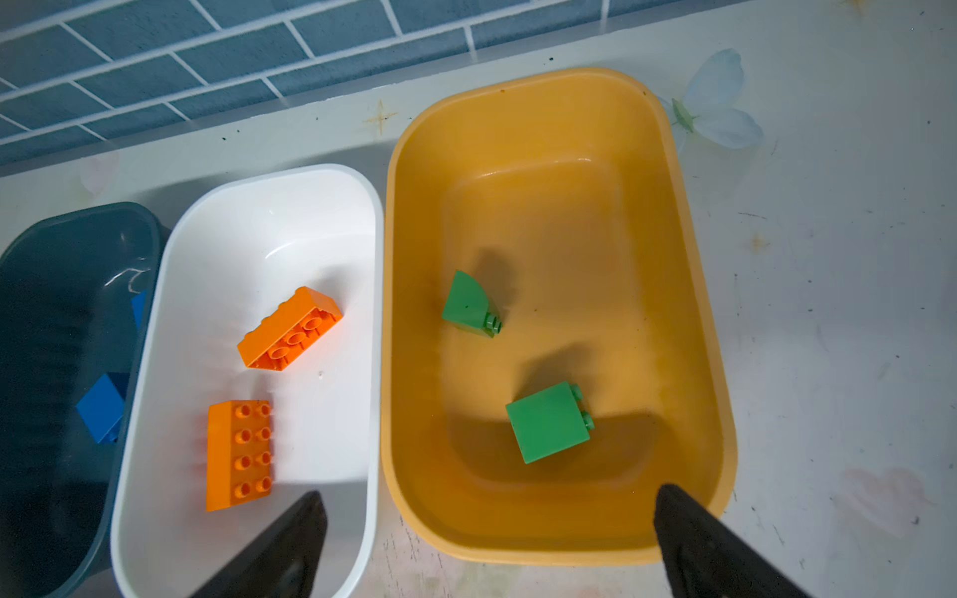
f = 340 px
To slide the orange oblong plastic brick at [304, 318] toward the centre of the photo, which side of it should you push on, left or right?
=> Left.
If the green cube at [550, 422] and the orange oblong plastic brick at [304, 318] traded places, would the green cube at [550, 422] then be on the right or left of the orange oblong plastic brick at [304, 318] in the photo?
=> Left.
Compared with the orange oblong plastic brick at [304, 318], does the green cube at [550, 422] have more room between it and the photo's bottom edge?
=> No.
